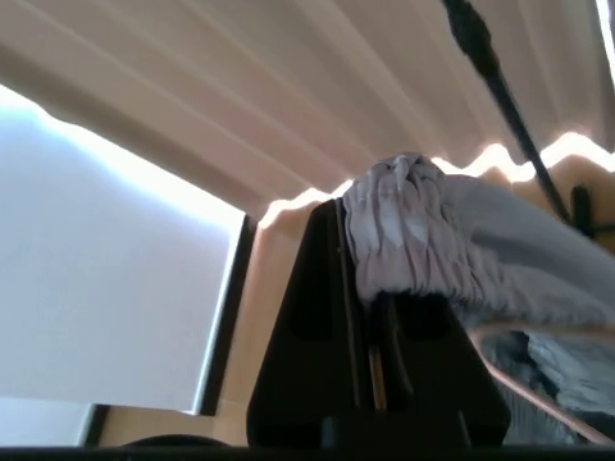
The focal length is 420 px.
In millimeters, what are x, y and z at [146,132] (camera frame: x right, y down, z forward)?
(-512, -312, 1329)

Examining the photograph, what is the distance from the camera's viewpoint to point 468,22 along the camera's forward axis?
1.317 ft

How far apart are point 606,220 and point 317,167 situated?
2.711 ft

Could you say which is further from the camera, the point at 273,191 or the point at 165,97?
the point at 273,191

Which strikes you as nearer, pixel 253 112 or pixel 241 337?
pixel 253 112

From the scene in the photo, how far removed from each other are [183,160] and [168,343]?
0.661 m

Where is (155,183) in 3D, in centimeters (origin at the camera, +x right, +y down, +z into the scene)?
(-53.7, -16.6, 147.8)

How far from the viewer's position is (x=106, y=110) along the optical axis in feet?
4.080

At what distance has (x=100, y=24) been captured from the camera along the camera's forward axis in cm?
92.2

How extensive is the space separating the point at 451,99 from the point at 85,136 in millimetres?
1081

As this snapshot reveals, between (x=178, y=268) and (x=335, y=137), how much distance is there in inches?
30.30

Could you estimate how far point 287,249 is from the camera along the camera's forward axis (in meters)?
1.695

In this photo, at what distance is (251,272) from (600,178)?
1294 millimetres

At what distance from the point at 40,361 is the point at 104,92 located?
0.791m

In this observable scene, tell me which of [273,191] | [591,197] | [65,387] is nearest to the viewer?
[591,197]

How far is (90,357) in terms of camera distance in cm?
131.6

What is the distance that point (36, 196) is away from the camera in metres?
1.202

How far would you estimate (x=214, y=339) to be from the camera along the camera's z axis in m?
1.652

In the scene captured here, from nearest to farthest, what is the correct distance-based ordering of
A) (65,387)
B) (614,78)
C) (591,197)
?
(614,78), (591,197), (65,387)

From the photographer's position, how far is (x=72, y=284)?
1277 mm

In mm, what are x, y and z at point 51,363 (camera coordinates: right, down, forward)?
(-752, 390, 1232)

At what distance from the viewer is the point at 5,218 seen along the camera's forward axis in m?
1.148

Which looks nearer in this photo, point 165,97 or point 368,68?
point 368,68
